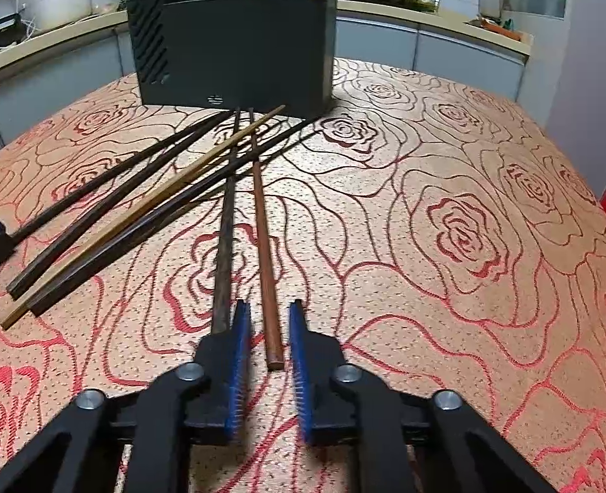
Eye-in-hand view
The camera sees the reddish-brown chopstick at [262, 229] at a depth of 0.167 m.
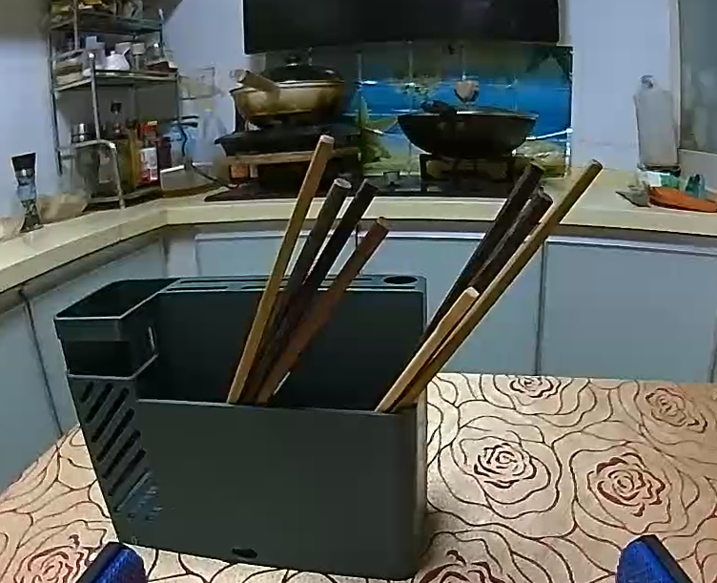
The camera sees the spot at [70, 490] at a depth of 0.411 m.
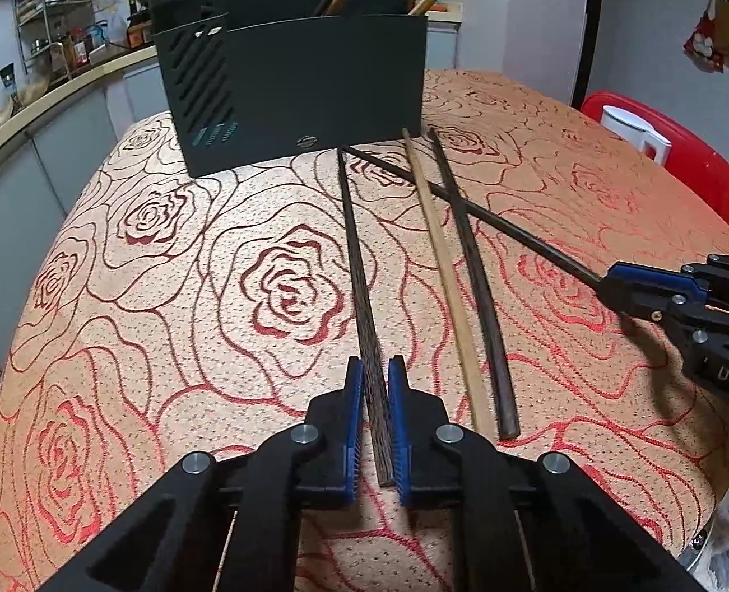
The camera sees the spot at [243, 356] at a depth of 0.138 m.
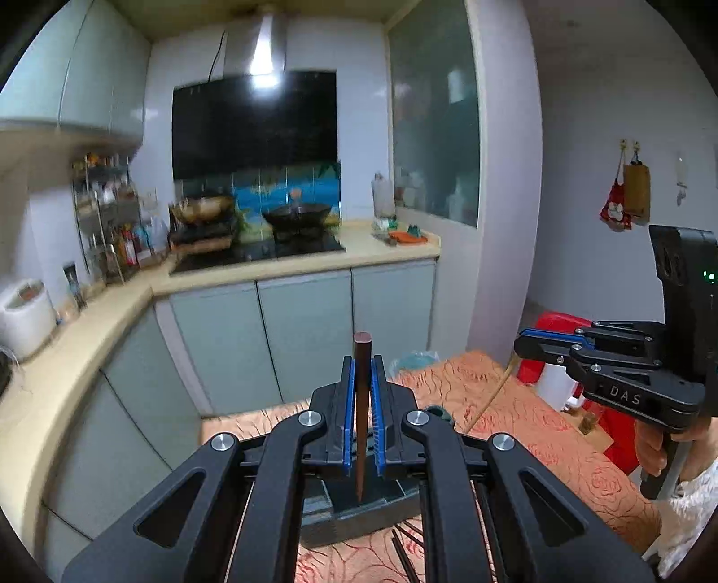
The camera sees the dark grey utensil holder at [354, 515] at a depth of 0.216 m.
